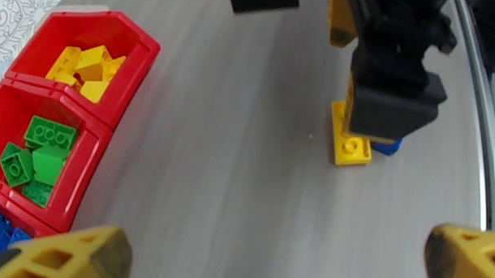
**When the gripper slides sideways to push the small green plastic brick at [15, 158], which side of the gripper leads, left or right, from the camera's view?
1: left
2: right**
1

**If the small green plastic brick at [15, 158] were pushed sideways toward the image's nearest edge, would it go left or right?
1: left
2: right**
1

